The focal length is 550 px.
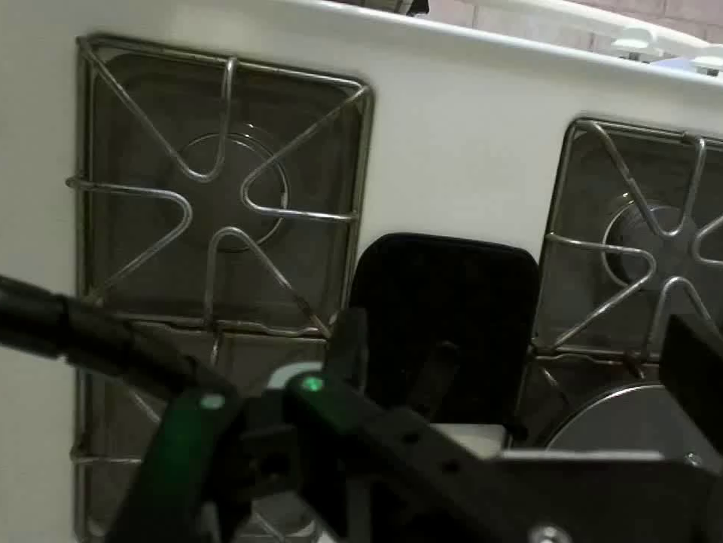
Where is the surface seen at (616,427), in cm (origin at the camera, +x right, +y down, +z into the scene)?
(22.4, 13.8, 46.9)

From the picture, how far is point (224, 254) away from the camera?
462 mm

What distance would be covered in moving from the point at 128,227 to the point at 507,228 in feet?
1.02

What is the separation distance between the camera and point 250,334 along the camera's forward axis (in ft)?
1.58

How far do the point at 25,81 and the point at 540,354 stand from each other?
467mm

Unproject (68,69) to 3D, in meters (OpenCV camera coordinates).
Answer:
(-0.205, -0.142, 0.408)

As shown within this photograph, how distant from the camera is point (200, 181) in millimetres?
435

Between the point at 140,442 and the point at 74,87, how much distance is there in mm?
293

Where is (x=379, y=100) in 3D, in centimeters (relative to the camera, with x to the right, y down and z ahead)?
(1.4, -13.4, 43.5)

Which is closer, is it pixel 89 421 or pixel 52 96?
pixel 52 96

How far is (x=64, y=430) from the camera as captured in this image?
0.48 meters

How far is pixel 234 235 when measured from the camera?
0.45 meters

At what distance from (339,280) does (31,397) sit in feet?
0.87

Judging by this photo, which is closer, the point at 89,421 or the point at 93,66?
the point at 93,66

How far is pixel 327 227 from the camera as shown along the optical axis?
462 millimetres

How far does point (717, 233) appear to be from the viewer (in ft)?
1.62

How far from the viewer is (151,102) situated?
0.42 metres

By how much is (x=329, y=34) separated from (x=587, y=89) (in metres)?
0.21

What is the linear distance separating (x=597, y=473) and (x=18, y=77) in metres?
0.45

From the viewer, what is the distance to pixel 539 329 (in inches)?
20.01
